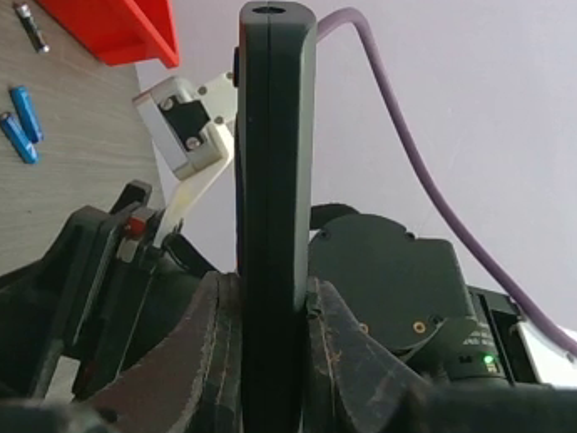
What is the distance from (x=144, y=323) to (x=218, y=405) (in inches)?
7.53

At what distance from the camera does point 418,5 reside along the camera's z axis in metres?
0.84

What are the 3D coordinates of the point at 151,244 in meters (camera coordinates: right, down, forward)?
(-0.054, 0.011, 0.261)

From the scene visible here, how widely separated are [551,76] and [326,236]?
0.70 metres

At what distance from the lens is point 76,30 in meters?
0.60

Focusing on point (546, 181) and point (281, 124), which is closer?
point (281, 124)

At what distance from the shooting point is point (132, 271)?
256mm

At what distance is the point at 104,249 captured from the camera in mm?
242

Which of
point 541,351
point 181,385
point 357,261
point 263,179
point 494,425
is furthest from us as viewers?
point 541,351

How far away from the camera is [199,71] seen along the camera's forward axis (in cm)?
86.1

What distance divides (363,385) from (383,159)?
2.560ft

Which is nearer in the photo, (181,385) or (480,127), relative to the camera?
(181,385)

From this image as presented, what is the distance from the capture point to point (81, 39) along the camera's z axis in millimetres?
617

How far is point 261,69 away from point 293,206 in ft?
0.07

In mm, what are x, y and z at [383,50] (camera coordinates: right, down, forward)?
(123, -214, 845)

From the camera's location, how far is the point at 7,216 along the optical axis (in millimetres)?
427

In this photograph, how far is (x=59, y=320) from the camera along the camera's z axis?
9.53 inches

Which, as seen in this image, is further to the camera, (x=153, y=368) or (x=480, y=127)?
(x=480, y=127)

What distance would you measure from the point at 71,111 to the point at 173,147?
343 mm

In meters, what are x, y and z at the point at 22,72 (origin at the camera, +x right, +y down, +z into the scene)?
(-0.202, -0.109, 0.495)

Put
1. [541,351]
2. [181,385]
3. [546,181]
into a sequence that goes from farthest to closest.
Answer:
1. [546,181]
2. [541,351]
3. [181,385]

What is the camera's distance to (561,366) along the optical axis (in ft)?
1.13

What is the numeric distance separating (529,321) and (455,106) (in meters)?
0.54
